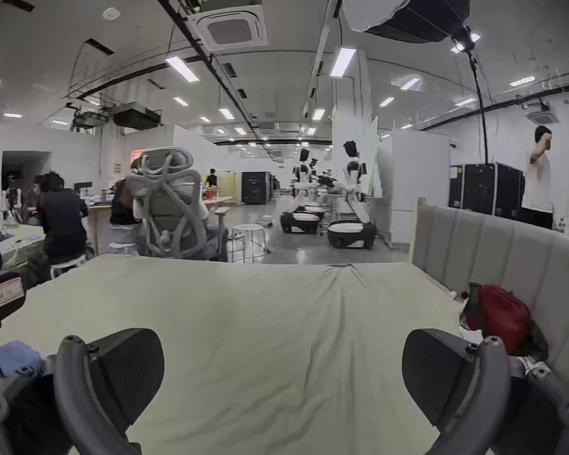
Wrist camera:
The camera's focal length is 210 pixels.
Give me the difference in range between the spot at column 284, row 102 and the spot at column 383, row 215, the first being farther. Give it in m.
3.61m more distance.

Give me the difference in range between the spot at column 393, row 121 and the spot at column 443, row 219, the first being farther. Give it in m.
5.11m more distance.

Give me the difference in range between the spot at column 396, row 98 and the spot at column 152, row 279, the first being farther. Give it in m.
4.85m more distance.

Calculate the distance from the spot at column 383, row 215 to the spot at column 152, row 279. Give it in m.
I'd say 3.25m.

how far away is the spot at column 285, row 54 from the camera in this shot
Give it in m.
4.99m, roughly.

What is the direct line distance between the spot at column 443, row 219 and the spot at column 285, row 54? Give it in m.
Around 6.57m.

How far do you reckon the spot at column 284, row 102 is from the spot at column 396, row 98? Give it in m.
That's roughly 3.91m.

